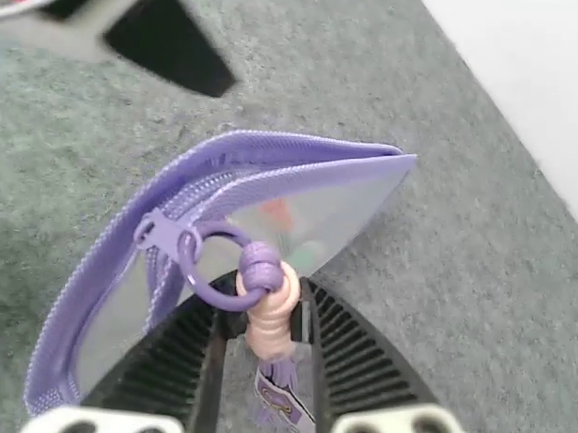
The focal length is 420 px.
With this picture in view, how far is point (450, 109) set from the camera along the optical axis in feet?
1.414

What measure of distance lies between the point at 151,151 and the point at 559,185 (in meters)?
0.407

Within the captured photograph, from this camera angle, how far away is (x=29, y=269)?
10.79 inches

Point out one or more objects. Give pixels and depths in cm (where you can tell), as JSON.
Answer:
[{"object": "pink bead", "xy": [269, 311], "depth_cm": 11.4}, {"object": "pouch", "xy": [299, 199]}, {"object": "small tag", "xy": [277, 401]}]

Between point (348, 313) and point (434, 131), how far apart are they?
35.0 centimetres

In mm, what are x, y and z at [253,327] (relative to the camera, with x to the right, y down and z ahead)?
(-10, 31, 119)

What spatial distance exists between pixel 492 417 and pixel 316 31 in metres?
0.373

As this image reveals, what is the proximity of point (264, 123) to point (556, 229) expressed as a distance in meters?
0.316

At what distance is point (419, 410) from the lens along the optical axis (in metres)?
0.076

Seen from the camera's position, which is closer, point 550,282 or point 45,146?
point 45,146

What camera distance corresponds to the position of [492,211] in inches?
16.08

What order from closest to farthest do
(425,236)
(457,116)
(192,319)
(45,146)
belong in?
1. (192,319)
2. (45,146)
3. (425,236)
4. (457,116)

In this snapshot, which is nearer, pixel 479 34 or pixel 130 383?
pixel 130 383

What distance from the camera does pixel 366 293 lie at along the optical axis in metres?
0.342

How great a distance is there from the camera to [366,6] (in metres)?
0.434

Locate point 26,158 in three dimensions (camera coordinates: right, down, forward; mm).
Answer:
(-178, -40, 292)

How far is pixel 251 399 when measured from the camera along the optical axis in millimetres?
292

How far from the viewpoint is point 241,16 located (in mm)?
381
